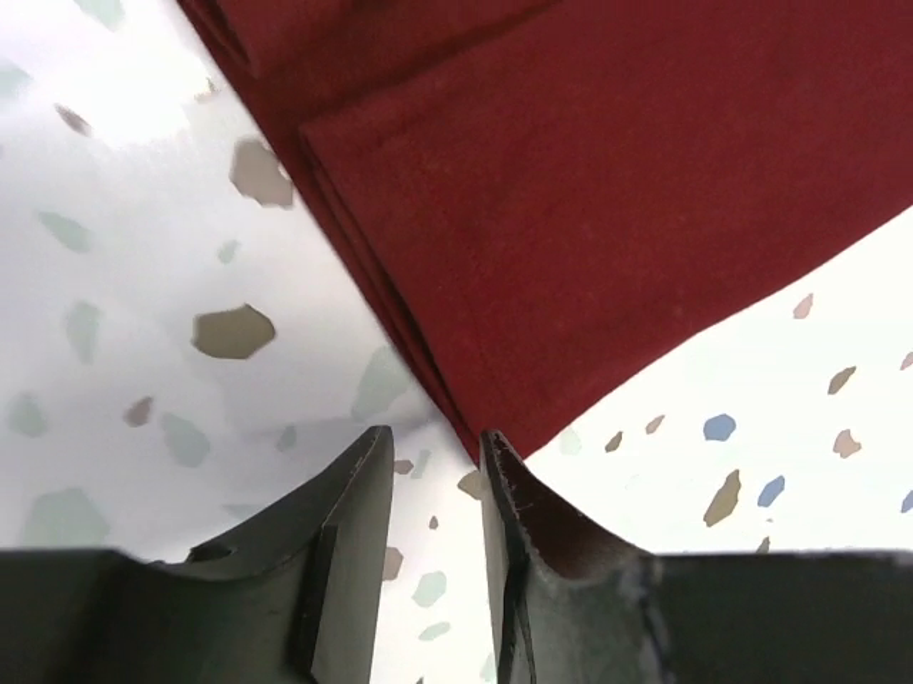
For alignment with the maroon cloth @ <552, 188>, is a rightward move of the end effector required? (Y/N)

Y

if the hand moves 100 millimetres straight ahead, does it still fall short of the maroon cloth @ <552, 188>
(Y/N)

N

